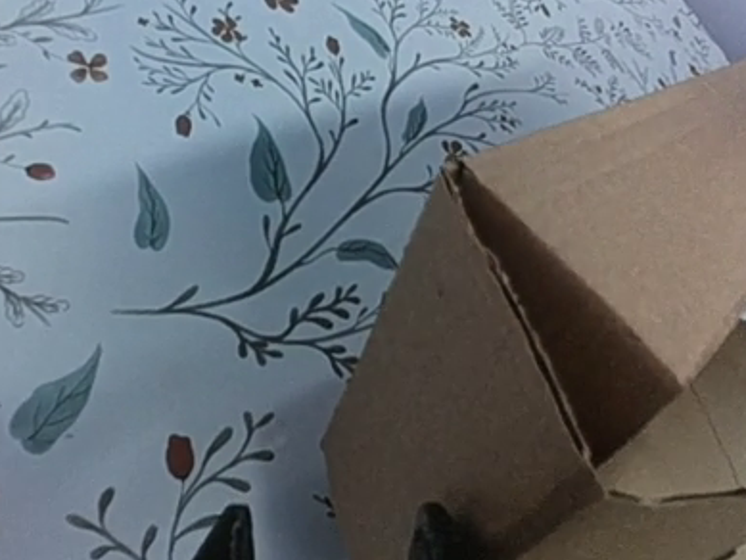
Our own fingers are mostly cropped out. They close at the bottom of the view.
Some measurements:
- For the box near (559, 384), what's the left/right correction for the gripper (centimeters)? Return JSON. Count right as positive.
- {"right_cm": 3.0}
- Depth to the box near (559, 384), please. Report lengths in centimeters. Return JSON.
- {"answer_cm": 8.2}
